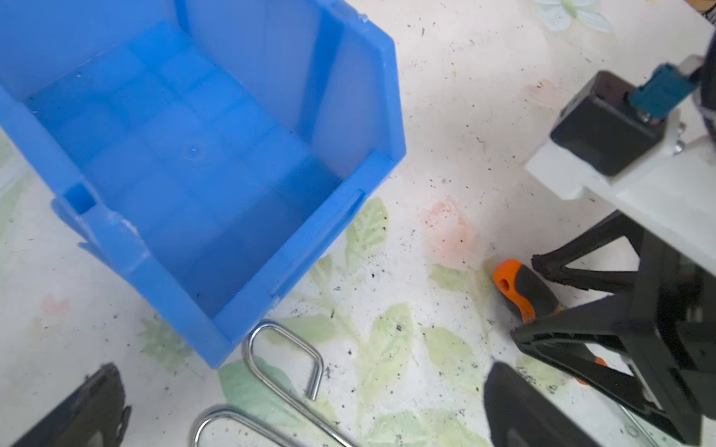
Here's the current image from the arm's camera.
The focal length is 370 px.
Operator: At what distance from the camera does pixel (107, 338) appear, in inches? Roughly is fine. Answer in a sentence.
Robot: Looking through the camera, pixel (107, 338) is about 8in away.
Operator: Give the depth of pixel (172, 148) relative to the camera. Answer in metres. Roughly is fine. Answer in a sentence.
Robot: The distance from the camera to pixel (172, 148) is 0.24m.
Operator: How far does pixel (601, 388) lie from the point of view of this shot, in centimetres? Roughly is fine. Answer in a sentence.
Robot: Measured from the camera, pixel (601, 388) is 22cm away.
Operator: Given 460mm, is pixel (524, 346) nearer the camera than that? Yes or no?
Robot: yes
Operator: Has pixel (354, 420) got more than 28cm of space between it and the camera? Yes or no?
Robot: no
